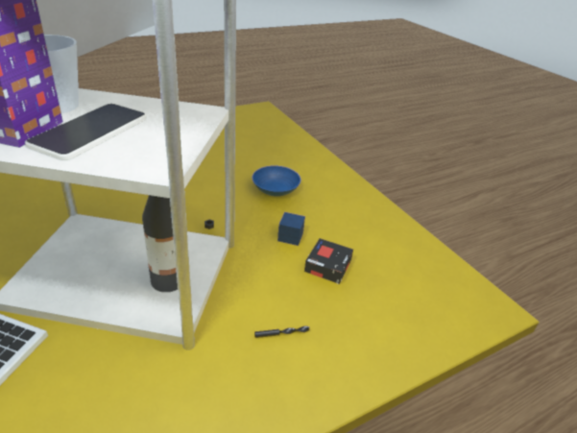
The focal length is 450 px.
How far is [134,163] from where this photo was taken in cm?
56.2

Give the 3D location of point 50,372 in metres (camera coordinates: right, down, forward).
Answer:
(-0.336, 0.219, 0.645)

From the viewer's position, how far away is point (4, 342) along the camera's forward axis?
0.658 meters

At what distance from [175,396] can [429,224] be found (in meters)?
1.976

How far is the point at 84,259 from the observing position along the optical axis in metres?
0.804

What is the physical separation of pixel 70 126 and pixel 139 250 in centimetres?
29.1

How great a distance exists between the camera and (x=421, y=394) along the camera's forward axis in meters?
1.588

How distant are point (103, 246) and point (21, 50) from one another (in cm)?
39.5

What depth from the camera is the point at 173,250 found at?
0.711 m

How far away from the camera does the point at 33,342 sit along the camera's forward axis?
665 mm

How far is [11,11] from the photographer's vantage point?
0.509 meters

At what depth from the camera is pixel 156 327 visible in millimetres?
699

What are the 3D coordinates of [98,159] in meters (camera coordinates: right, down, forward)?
(-0.239, -0.071, 0.563)

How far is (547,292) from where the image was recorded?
2038 millimetres

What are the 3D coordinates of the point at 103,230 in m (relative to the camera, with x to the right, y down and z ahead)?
(-0.358, 0.027, 0.871)
